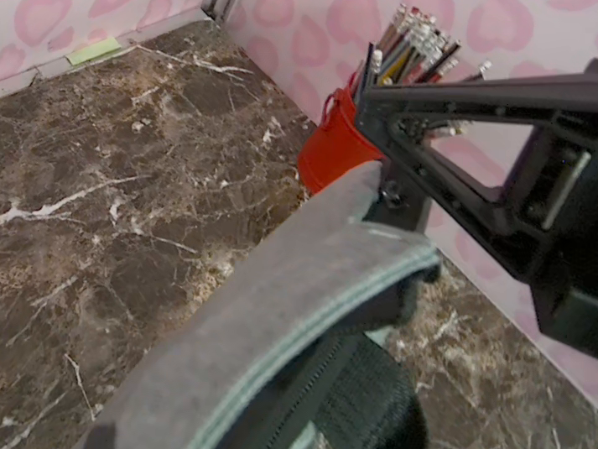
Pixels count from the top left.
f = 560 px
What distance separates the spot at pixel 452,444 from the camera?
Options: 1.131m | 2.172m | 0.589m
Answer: 0.589m
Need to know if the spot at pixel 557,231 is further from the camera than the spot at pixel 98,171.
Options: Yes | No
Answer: No
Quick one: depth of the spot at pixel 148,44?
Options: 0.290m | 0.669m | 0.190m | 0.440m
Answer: 0.669m
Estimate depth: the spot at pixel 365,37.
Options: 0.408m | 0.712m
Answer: 0.712m
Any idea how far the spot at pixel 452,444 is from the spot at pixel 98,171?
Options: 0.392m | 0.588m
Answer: 0.392m
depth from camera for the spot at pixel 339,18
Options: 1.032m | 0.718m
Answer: 0.718m
